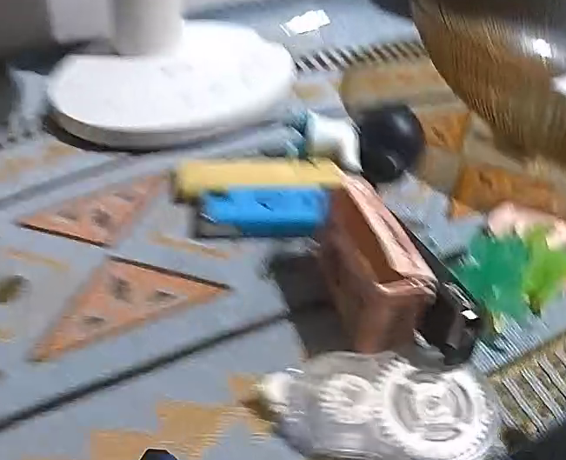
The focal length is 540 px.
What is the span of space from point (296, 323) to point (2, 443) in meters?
0.121

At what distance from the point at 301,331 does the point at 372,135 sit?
0.110 meters

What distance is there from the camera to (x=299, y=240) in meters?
0.238

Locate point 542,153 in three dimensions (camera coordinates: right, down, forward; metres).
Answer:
(0.139, -0.046, 0.265)

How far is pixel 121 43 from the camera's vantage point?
33.5 centimetres

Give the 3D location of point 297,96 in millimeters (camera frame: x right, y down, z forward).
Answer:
(8, -86, 336)

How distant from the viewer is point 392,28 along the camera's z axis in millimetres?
442

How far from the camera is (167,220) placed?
24.6 centimetres

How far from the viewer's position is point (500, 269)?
0.647 feet

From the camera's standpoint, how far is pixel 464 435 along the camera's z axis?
0.156 m

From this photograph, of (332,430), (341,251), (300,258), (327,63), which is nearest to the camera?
(332,430)

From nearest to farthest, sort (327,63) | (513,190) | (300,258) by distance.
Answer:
(300,258) → (513,190) → (327,63)

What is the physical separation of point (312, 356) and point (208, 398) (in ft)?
0.137

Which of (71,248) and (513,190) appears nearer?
(71,248)

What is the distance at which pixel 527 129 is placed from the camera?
25.2 cm

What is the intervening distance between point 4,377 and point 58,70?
22.5 cm

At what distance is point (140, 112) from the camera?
286 mm

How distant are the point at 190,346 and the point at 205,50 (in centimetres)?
22.6

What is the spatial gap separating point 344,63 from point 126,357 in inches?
10.86

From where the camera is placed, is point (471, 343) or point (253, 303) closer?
point (471, 343)

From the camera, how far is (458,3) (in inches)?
14.84

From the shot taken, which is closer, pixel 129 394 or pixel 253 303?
pixel 129 394

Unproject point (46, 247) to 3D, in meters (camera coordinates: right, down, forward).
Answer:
(-0.110, 0.005, 0.231)
